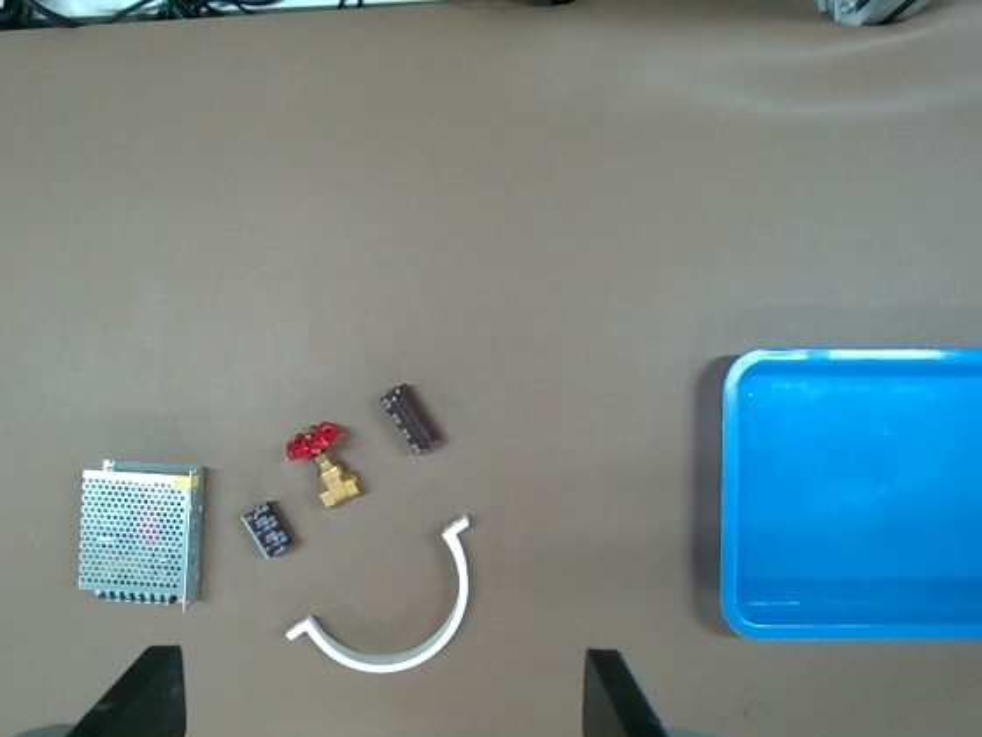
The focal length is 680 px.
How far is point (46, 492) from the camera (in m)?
0.648
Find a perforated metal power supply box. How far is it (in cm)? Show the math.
Location: (142, 508)
Edge pixels: (136, 601), (144, 464)
Size in the image = √((144 − 136)² + (601 − 464)²) = 137 px
Actual size ≈ 12.4 cm
Distance = focal length × actual size / size in the image = 680 × 12.4 / 137 = 61.5 cm
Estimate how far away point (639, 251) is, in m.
0.634
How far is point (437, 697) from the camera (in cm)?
64.8
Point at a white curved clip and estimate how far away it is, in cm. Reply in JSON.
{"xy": [309, 627], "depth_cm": 63.2}
